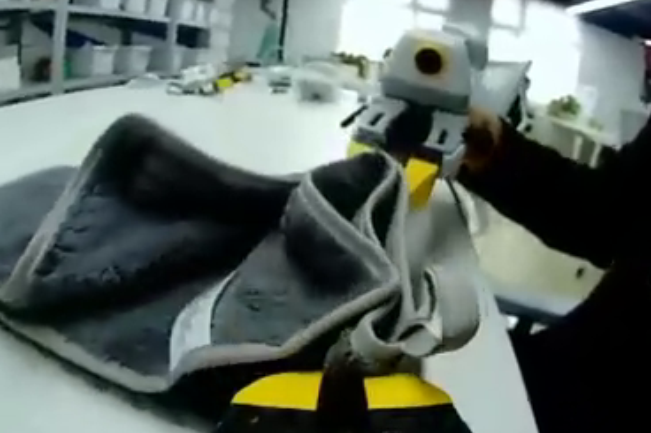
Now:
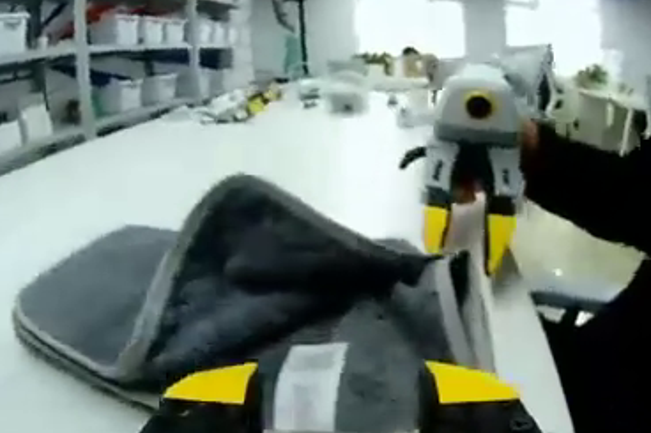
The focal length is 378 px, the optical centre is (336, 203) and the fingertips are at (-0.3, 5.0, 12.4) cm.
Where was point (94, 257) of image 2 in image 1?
[23, 189]
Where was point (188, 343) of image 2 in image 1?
[81, 271]
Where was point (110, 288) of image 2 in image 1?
[29, 217]
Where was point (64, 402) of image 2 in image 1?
out of view
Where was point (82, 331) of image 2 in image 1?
out of view
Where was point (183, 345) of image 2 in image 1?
[76, 273]
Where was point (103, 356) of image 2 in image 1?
out of view
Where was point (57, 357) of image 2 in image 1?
out of view
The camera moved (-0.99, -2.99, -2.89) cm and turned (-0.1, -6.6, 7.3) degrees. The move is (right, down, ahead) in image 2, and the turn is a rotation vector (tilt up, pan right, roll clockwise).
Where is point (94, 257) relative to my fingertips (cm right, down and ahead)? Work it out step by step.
Match in image 1: (23, 189)
Lens distortion: too large to triangulate
Depth by eye ≈ 28.0 cm
Right of the camera ≈ -21.3 cm
Down from the camera ≈ 4.8 cm
From the fingertips = (right, down, depth) − fingertips = (-21.3, 4.8, 28.0) − (-0.3, 5.0, 12.4) = (-21.0, -0.2, 15.6) cm
Between the fingers? no
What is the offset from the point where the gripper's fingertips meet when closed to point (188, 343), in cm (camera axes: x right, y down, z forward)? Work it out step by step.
Match in image 1: (81, 271)
Lens distortion: significant, but it mostly cancels in the depth
With the camera's turn undone = (81, 271) rotated by (0.1, 6.6, -7.3) degrees = (150, 293)
Parallax in y = 293 − 343 = -50 px
Pixels from centre = 293 − 203 = 90 px
Depth = (focal length × move down − pixels from centre × move ahead) ÷ parallax = (378 × (-2.99) − 90 × (-2.89)) ÷ (-50) = (-1130.22 − (-260.1)) ÷ (-50) = -870.12 ÷ (-50) = 17.4 cm
Right of the camera ≈ -7.6 cm
Down from the camera ≈ 7.2 cm
From the fingertips = (right, down, depth) − fingertips = (-7.6, 7.2, 17.4) − (-0.3, 5.0, 12.4) = (-7.3, 2.2, 5.0) cm
Between the fingers? no
